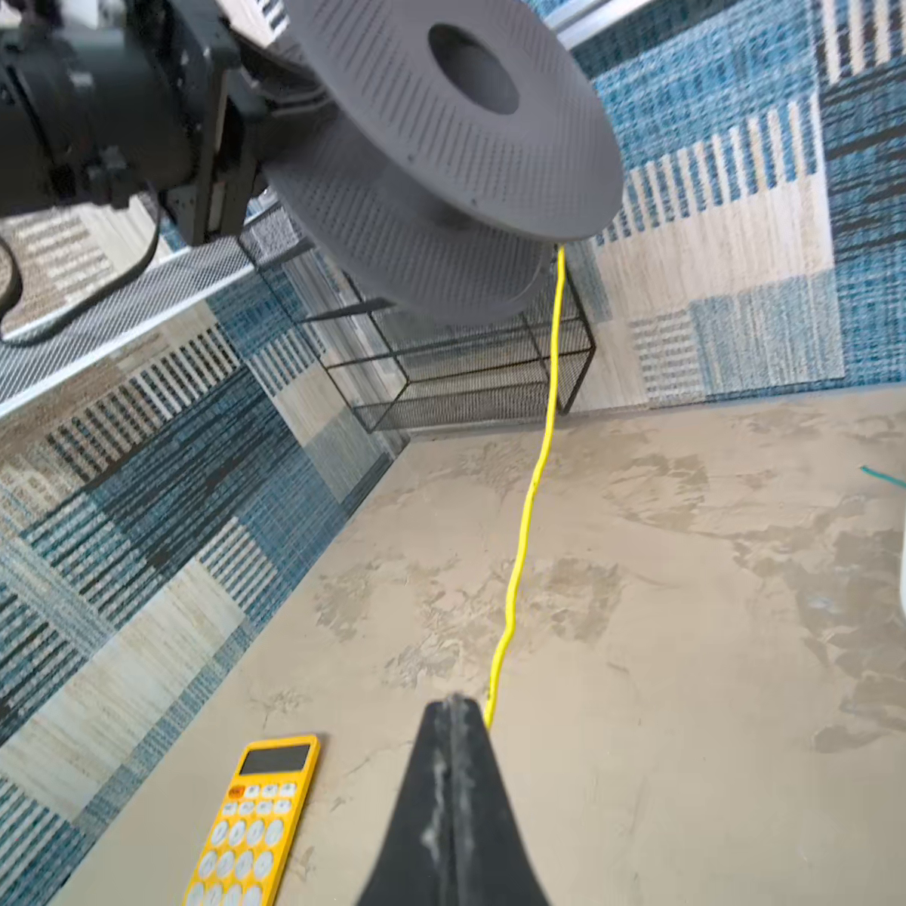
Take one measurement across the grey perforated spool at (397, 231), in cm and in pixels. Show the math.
True span ≈ 14.8 cm
Opposite edges: (278, 157), (521, 308)
Span in the image = √((521 − 278)² + (308 − 157)²) = 286 px
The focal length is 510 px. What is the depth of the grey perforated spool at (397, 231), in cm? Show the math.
Distance from the camera = focal length × true span / span in the image = 510 × 14.8 / 286 = 26.4 cm
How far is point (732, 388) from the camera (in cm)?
59.0
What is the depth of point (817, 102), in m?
0.423
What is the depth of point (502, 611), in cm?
48.1
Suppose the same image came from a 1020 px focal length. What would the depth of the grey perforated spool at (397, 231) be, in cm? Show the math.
Distance from the camera = focal length × true span / span in the image = 1020 × 14.8 / 286 = 52.8 cm
